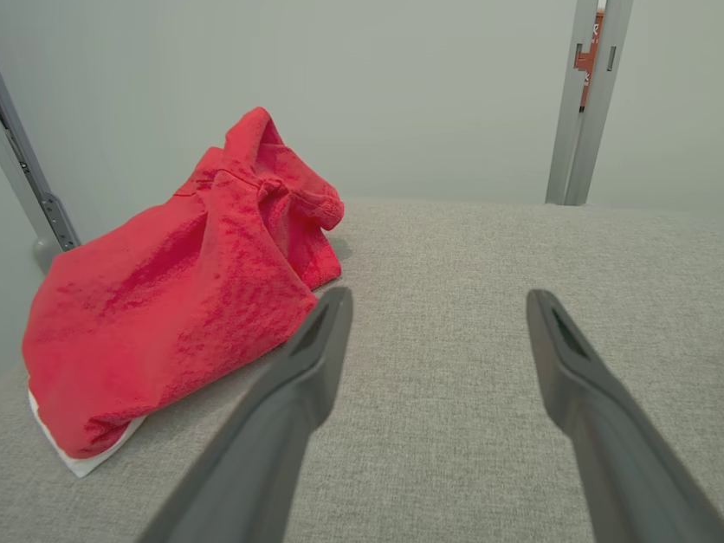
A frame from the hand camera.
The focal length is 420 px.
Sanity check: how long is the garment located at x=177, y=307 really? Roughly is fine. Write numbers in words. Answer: Twenty-three centimetres
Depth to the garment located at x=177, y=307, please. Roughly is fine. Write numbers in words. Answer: Twenty-four centimetres
